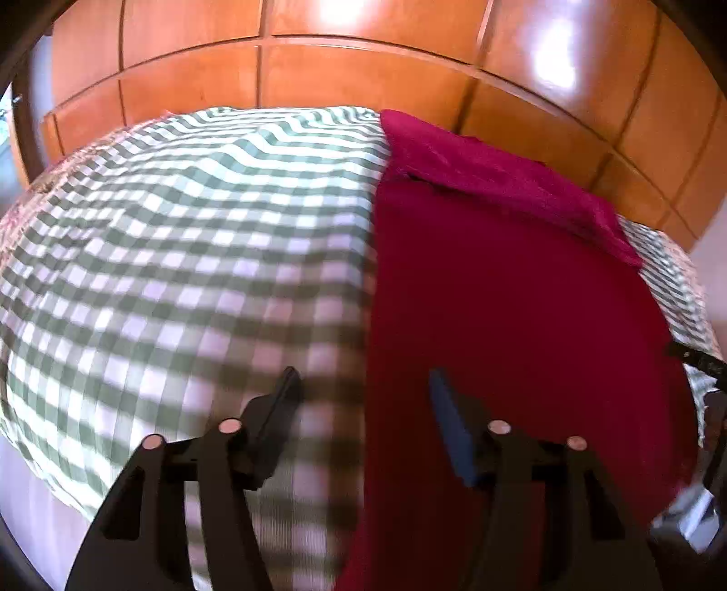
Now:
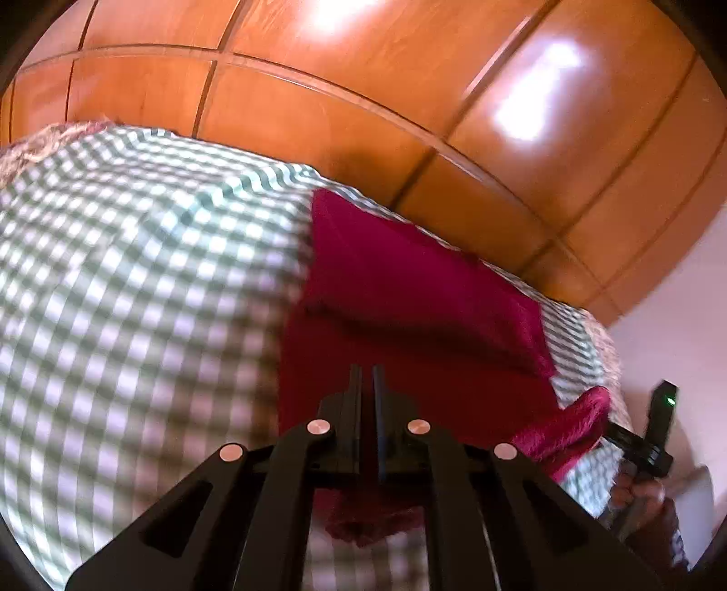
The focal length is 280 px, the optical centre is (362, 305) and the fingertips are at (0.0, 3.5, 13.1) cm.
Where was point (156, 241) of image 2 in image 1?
[248, 154]
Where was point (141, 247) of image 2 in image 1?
[233, 159]
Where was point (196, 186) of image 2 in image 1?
[274, 123]
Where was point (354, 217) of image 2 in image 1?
[419, 126]
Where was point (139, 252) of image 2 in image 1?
[231, 163]
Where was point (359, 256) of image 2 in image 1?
[430, 147]
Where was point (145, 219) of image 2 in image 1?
[234, 144]
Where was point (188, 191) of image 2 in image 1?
[268, 126]
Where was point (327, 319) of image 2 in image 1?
[413, 183]
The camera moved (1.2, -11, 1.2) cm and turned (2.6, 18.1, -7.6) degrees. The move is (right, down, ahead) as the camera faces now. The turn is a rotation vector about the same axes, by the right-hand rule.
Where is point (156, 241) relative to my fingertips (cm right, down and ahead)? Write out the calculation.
Same point in image 1: (248, 154)
Lens distortion: too large to triangulate
Estimated depth ≈ 19.2 cm
Right of the camera ≈ -18.0 cm
Down from the camera ≈ -5.7 cm
From the fingertips = (right, down, depth) − fingertips = (-18.0, -5.7, 19.2) − (0.0, 3.5, 13.1) = (-18.0, -9.2, 6.1) cm
Between the fingers? no
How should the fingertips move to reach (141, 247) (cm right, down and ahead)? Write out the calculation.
Same point in image 1: (233, 159)
Lens distortion: too large to triangulate
Estimated depth ≈ 17.9 cm
Right of the camera ≈ -18.7 cm
Down from the camera ≈ -4.9 cm
From the fingertips = (right, down, depth) − fingertips = (-18.7, -4.9, 17.9) − (0.0, 3.5, 13.1) = (-18.7, -8.4, 4.8) cm
Between the fingers? no
